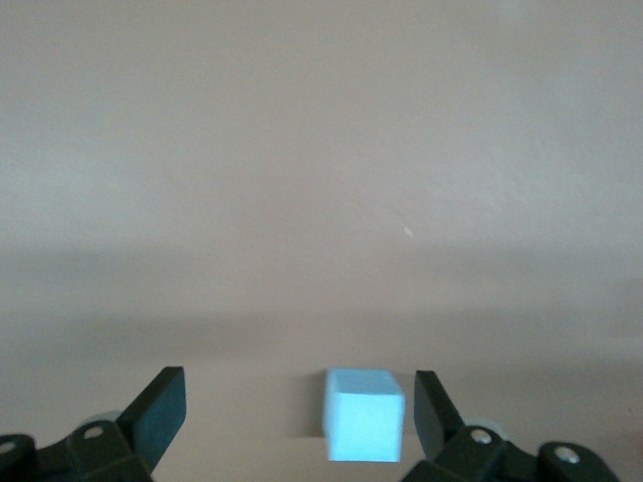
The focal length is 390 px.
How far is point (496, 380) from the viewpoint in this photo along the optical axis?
383mm

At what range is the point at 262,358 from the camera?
367 millimetres

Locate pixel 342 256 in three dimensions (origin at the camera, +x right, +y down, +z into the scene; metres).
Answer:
(0.016, 0.011, 0.367)

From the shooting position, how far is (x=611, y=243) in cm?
38.5

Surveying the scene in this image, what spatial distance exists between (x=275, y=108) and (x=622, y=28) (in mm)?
343

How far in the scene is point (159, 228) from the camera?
354 millimetres

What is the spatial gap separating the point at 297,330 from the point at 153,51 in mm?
286

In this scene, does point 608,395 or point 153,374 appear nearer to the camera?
point 153,374

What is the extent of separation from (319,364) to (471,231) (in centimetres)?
19.3

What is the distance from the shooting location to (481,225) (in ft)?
1.230

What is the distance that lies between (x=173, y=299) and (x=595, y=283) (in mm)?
412

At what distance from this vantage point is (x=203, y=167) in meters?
0.354

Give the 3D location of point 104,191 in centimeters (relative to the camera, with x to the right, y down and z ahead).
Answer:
(-19.8, -4.9, 34.9)

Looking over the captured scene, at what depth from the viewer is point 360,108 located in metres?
0.361

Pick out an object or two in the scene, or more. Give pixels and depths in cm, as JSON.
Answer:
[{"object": "blue block", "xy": [364, 414], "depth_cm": 31.4}]

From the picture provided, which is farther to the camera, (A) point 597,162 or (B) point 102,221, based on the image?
(A) point 597,162

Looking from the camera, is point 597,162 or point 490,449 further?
point 597,162

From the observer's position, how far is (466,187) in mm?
372
